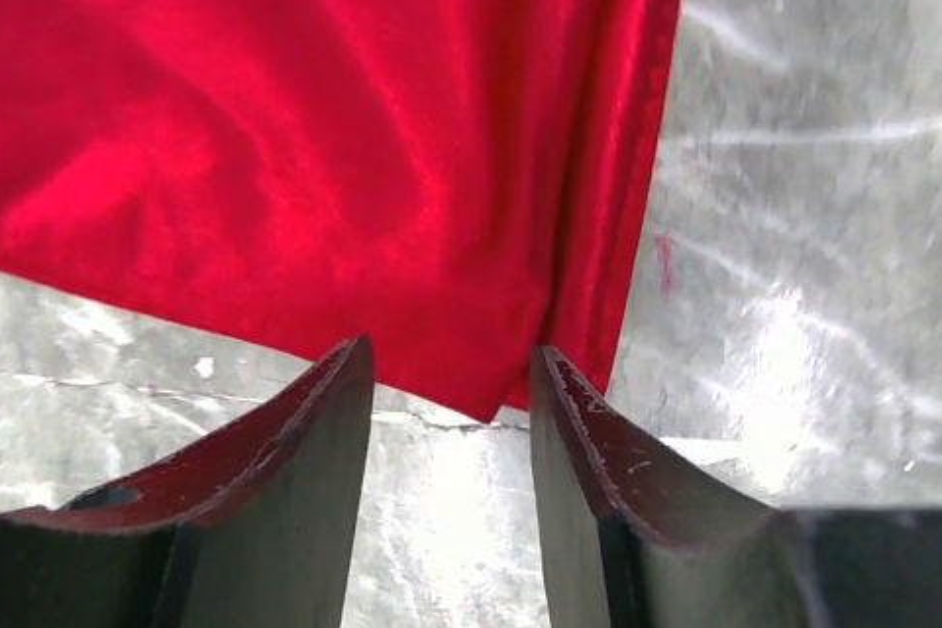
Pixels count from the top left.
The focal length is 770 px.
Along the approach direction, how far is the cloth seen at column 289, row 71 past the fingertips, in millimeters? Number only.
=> 88
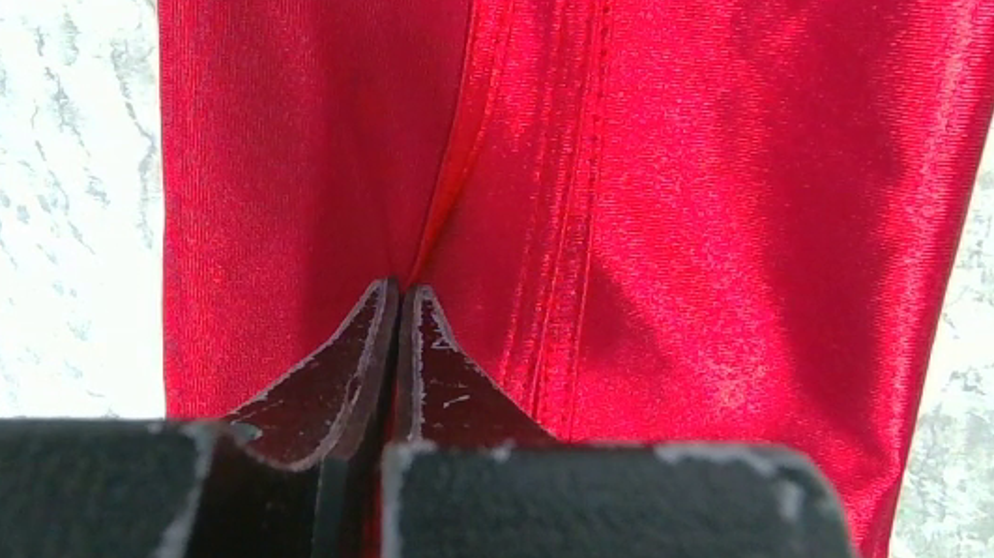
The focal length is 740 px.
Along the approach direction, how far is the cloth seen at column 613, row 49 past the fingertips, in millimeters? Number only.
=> 26
